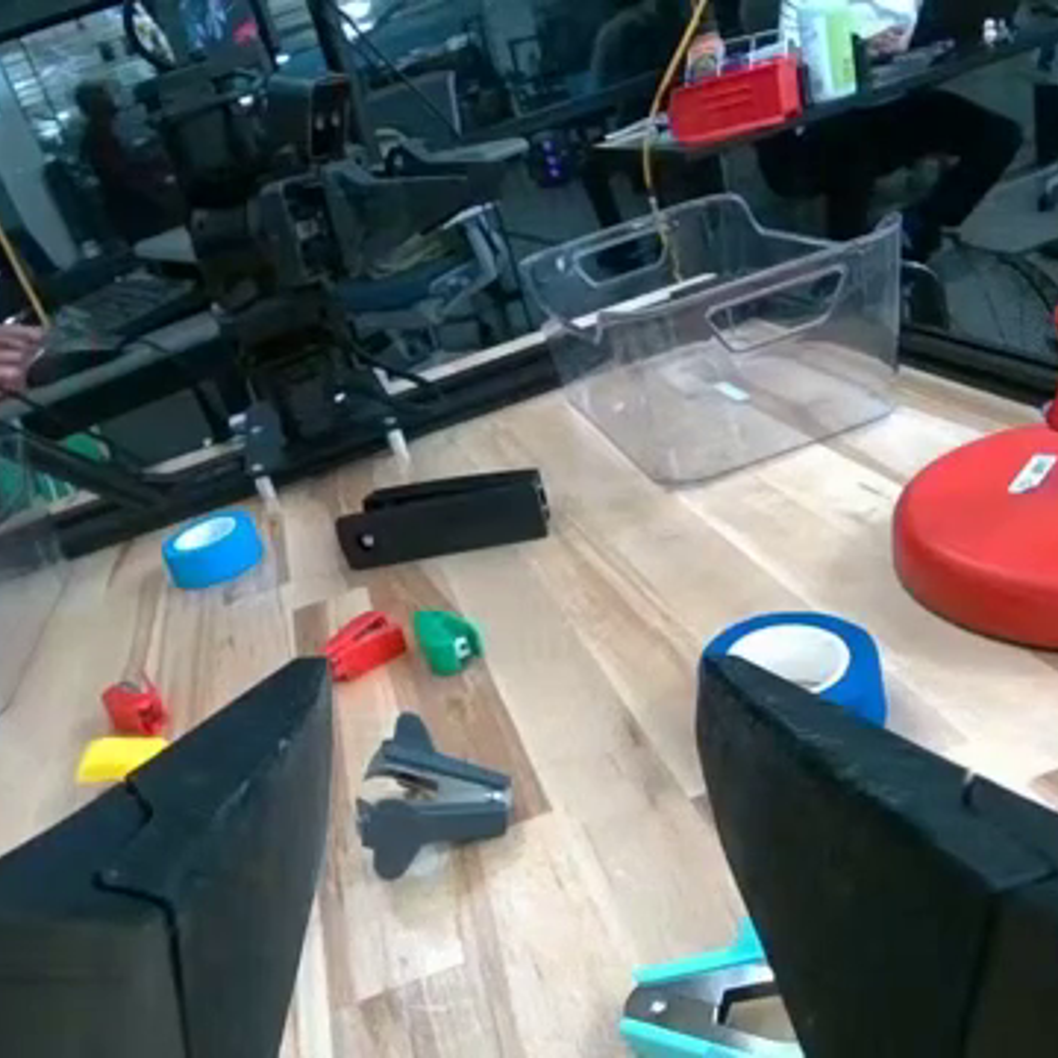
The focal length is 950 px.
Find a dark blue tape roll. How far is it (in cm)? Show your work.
Location: (815, 659)
Edges: (741, 622), (881, 681)
Size in the image = sqrt((881 - 741)^2 + (681 - 622)^2) = 152 px
True size ≈ 5.4 cm
Distance from the camera = focal length * true size / size in the image = 950 * 5.4 / 152 = 33.8 cm
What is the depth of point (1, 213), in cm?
344.6
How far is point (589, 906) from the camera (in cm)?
29.5
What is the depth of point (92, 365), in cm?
117.1
